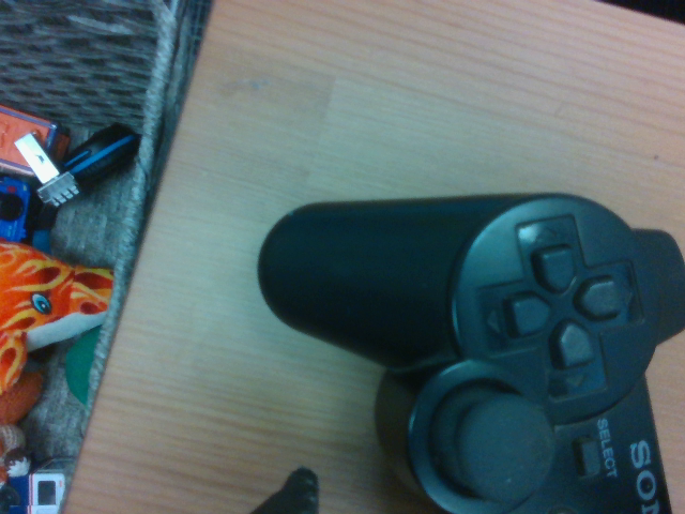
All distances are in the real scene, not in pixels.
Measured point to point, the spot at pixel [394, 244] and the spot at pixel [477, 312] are 0.9 inches apart.
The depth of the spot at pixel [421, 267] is 5.2 inches.
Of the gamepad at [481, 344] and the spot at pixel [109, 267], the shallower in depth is the gamepad at [481, 344].
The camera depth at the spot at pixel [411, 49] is 7.1 inches.
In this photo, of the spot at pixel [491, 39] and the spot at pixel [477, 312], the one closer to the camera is the spot at pixel [477, 312].
